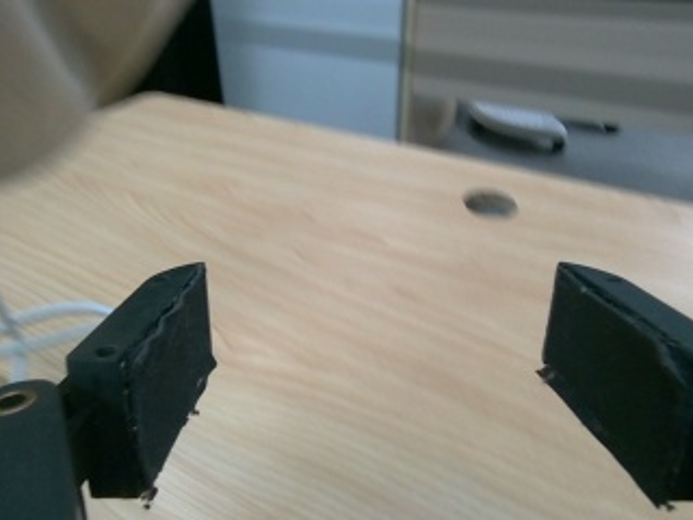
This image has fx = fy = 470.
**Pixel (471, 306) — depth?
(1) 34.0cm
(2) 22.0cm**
(1) 34.0cm

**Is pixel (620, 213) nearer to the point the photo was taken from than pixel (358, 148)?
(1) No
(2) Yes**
(2) Yes

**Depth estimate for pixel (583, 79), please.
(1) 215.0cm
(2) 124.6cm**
(2) 124.6cm

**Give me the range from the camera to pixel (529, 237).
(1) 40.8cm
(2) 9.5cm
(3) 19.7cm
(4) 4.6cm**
(1) 40.8cm

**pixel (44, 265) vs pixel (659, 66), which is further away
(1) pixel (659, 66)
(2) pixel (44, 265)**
(1) pixel (659, 66)

